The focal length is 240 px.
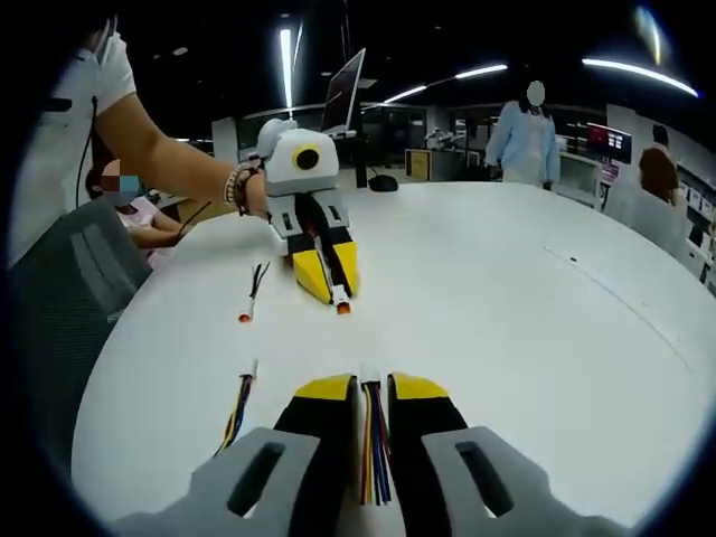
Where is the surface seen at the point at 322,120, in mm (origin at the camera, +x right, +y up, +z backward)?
(-158, 549, -718)

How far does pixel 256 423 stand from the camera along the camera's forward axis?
10.0 cm

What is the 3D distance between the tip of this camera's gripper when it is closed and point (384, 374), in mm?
5

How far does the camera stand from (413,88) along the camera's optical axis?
4405mm

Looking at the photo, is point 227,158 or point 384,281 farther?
point 227,158

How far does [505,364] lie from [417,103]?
6521 millimetres

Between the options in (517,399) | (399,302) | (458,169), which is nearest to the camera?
(517,399)

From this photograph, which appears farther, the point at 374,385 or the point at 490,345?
the point at 490,345

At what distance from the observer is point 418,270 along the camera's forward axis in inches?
9.12

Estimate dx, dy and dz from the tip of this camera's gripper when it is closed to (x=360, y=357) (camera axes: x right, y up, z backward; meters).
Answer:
(-0.015, 0.002, -0.015)

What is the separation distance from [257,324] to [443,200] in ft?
1.45

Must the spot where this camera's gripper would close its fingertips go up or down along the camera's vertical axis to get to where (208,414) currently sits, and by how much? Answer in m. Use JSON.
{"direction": "down", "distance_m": 0.030}

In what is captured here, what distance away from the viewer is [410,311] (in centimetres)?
17.9

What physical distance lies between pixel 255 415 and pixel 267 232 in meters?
0.31

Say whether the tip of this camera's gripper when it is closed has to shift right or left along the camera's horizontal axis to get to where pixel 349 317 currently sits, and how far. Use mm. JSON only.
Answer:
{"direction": "left", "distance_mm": 24}

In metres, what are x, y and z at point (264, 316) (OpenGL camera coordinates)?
(-0.084, -0.036, -0.182)

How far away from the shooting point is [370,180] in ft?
1.90

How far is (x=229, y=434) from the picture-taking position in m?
0.09

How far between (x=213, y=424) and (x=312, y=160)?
0.24m

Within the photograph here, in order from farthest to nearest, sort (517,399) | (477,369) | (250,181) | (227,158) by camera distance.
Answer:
(227,158) → (250,181) → (477,369) → (517,399)

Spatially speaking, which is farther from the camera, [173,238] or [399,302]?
[173,238]

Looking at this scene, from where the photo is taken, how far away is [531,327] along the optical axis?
5.85 inches

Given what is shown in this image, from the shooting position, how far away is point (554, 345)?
129mm

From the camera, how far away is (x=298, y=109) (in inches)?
194.19

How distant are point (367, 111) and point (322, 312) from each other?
615.9 centimetres

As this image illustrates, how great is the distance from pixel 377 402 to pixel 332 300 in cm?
9.8

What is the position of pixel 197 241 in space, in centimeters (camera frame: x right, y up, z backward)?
(-32.3, 6.0, -36.6)
